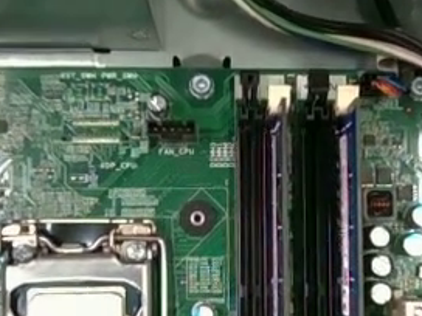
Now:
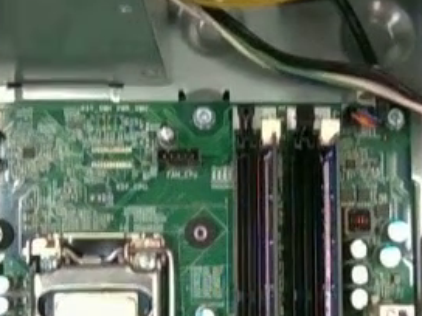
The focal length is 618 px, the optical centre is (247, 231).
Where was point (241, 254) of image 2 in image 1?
[244, 243]
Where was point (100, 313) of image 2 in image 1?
[81, 310]
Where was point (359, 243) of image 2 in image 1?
[380, 230]
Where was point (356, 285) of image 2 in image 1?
[377, 278]
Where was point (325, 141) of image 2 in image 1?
[341, 111]
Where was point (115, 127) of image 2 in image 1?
[100, 97]
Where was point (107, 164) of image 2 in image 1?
[91, 140]
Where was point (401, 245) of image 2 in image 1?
out of view
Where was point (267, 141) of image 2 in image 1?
[275, 110]
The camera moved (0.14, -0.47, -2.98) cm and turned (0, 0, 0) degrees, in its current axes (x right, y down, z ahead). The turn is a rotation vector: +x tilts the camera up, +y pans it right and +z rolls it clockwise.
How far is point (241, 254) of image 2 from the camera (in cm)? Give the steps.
In image 1: (244, 243)
Lens distortion: small
With the camera's turn undone = (244, 243) rotated by (0, 0, 0) degrees = (244, 243)
Parallax in y = 243 − 254 = -11 px
Pixels from centre = 243 − 231 = 12 px
Depth = (focal length × move down − pixels from centre × move ahead) ÷ parallax = (618 × (-0.47) − 12 × (-2.98)) ÷ (-11) = (-290.46 − (-35.76)) ÷ (-11) = -254.7 ÷ (-11) = 23.2 cm
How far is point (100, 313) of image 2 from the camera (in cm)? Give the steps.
In image 1: (81, 310)
Lens distortion: small
With the camera's turn undone = (81, 310) rotated by (0, 0, 0) degrees = (81, 310)
Parallax in x = 81 − 100 = -19 px
Pixels from centre = 81 − 247 = -166 px
Depth = (focal length × move right − pixels from centre × move ahead) ÷ parallax = (618 × 0.14 − (-166) × (-2.98)) ÷ (-19) = (86.52 − 494.68) ÷ (-19) = -408.16 ÷ (-19) = 21.5 cm
